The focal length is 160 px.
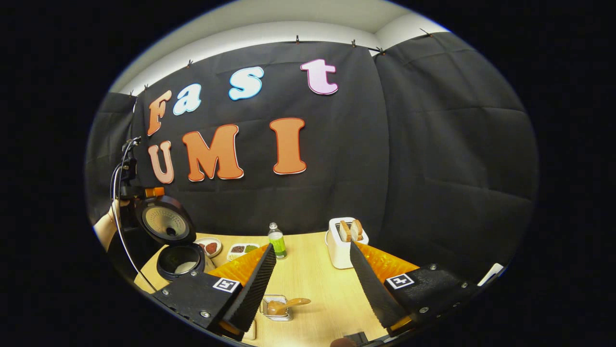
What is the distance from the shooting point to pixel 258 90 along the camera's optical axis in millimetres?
663

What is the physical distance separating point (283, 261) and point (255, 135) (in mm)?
703

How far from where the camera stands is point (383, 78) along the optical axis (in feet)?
2.359

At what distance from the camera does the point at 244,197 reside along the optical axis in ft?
2.604

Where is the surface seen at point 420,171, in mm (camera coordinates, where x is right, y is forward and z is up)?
(561, 634, 33)

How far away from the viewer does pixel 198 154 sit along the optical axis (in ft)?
2.281

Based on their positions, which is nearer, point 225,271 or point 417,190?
point 225,271

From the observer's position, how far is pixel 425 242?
0.569 m

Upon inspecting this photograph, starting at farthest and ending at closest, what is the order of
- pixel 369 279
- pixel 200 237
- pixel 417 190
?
pixel 200 237, pixel 417 190, pixel 369 279

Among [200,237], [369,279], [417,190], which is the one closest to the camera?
[369,279]

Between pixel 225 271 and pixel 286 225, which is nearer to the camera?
pixel 225 271

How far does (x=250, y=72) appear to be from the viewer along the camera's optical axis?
0.626 meters

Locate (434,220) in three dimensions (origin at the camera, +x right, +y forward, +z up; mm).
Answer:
(613, 543, -245)

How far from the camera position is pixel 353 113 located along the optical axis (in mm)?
756

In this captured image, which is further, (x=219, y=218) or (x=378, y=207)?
(x=378, y=207)

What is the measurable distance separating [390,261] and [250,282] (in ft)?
0.349

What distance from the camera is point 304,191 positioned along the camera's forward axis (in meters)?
0.825

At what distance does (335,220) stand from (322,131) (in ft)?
1.633

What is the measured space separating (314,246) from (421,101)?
1.011 meters

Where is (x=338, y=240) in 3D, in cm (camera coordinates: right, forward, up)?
(10.1, 49.2, -25.3)

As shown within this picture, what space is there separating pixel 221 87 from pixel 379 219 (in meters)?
1.369

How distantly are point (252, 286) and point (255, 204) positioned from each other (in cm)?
78.9

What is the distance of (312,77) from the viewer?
0.680 metres
